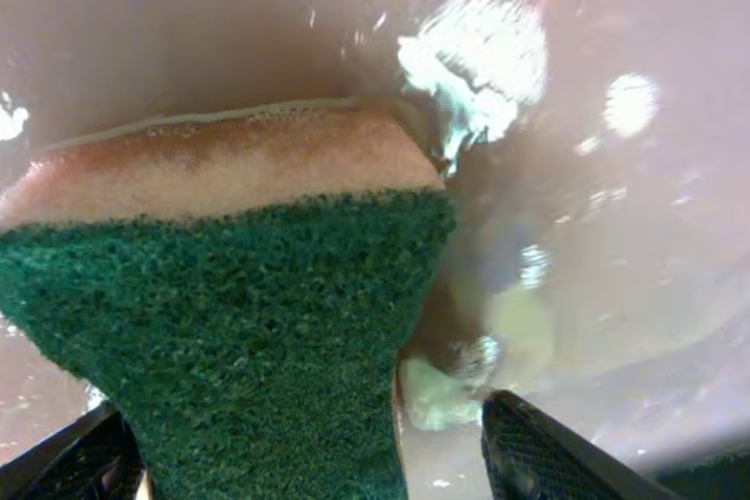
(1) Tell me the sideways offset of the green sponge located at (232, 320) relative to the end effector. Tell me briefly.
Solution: Should be 1.0 centimeters to the left.
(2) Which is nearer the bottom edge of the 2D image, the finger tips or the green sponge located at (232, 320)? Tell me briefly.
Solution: The finger tips are closer to the bottom edge than the green sponge located at (232, 320).
